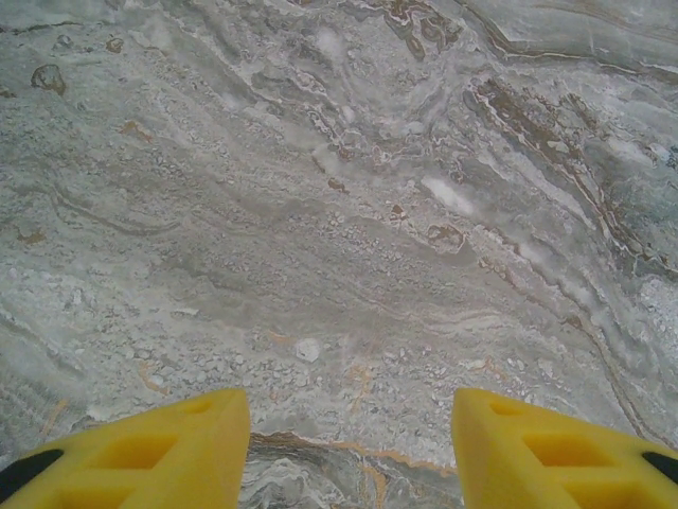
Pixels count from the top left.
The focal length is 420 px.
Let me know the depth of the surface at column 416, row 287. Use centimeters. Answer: Maybe 20.6 centimeters.
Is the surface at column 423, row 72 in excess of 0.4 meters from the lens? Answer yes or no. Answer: No.
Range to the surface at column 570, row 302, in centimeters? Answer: Estimated at 23.1 centimeters.
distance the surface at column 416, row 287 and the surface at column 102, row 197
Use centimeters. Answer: Close to 14.8 centimeters.
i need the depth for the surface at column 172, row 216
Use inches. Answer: Close to 7.2 inches.
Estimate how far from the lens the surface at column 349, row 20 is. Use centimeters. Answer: 24.7 centimeters, roughly.
